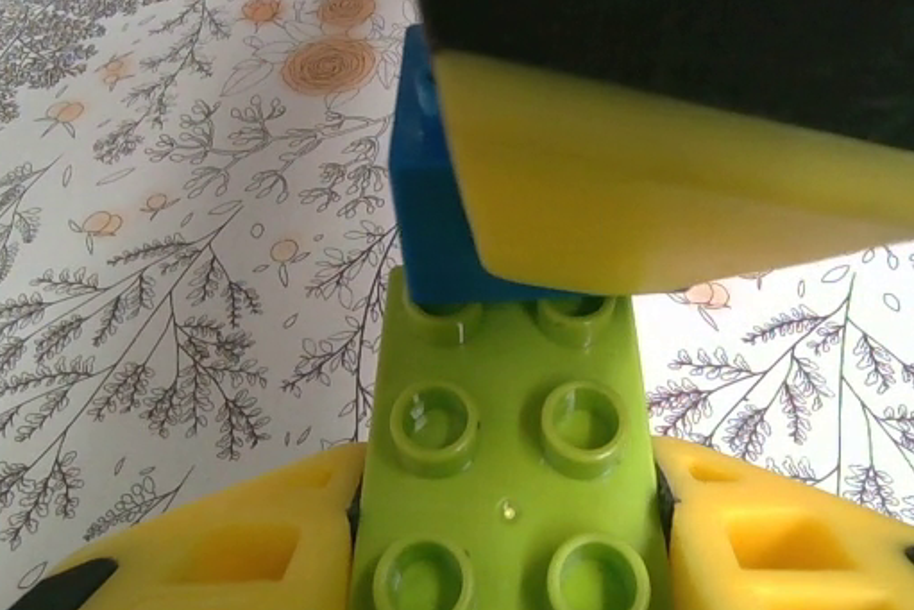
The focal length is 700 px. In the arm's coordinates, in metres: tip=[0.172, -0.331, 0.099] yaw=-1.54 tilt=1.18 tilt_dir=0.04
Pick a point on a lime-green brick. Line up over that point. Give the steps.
Lime-green brick: pixel (507, 455)
Going straight down, the gripper lands at: (507, 478)
Gap right in the image ≈ 0.001 m
Gap up in the image ≈ -0.006 m (as if seen from straight overhead; perspective puts the point's pixel above the landing spot)
Image right, in the arm's axes = (cos(yaw), sin(yaw)) = (cos(-1.54), sin(-1.54)) = (0.031, -1.000)
Image up, in the arm's axes = (-sin(yaw), cos(yaw)) = (1.000, 0.031)
Move = gap right × image right + gap up × image up = 0.001 × (0.031, -1.000) + (-0.006) × (1.000, 0.031) = (-0.006, -0.001) m
Target = tip + move = (0.172, -0.331) + (-0.006, -0.001) = (0.166, -0.332) m
Length of the move = √((-0.006)² + (-0.001)²) = 0.006 m
Lined up to begin with (within 0.02 m)? 0.006 < 0.02, so yes
